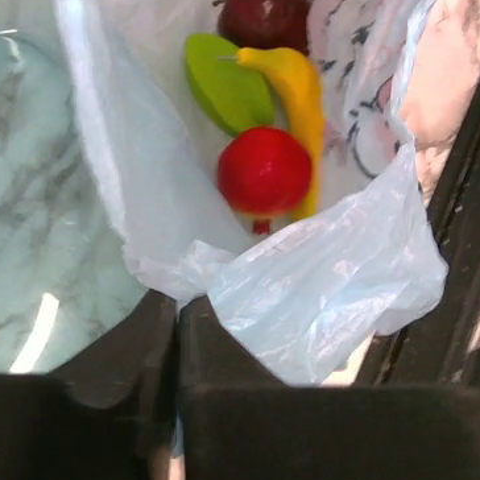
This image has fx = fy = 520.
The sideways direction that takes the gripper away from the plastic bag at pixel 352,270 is left.
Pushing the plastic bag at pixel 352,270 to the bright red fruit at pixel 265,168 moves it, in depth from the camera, farther
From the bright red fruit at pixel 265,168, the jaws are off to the left as seen in the photo.
